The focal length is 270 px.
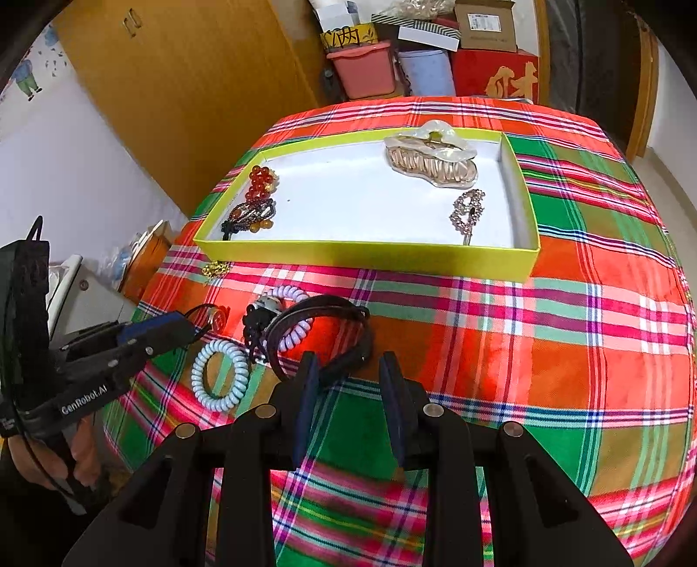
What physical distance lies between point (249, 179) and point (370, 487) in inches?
12.34

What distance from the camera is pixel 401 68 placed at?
71.5 centimetres

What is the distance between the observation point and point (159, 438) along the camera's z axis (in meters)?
0.162

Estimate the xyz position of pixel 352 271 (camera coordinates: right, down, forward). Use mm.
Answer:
(4, -15, 191)

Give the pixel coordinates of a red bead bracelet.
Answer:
(260,180)

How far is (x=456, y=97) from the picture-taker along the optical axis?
302 mm

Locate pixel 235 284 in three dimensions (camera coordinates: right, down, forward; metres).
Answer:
(-0.097, -0.007, 0.220)

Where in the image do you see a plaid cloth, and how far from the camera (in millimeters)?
(566, 332), 122 millimeters

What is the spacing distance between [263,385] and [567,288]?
21.5 cm

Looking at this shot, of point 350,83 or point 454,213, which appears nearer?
point 454,213

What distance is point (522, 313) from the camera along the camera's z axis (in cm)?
13.8

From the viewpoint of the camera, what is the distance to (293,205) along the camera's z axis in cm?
25.0

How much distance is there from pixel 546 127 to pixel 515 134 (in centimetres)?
6.4

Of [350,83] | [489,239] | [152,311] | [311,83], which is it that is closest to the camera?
[489,239]

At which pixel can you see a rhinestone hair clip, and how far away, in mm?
(468,210), 187 mm

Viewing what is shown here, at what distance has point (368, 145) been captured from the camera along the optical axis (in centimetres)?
24.9

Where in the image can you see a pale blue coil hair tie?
(220, 375)

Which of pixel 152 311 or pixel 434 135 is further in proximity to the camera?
pixel 152 311

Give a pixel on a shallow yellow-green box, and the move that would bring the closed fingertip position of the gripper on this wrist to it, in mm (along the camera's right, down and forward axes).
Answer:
(370, 257), offset (15, -59, 44)

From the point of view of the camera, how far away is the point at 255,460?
5.7cm

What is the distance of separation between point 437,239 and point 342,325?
91 mm

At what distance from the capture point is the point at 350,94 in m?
0.776
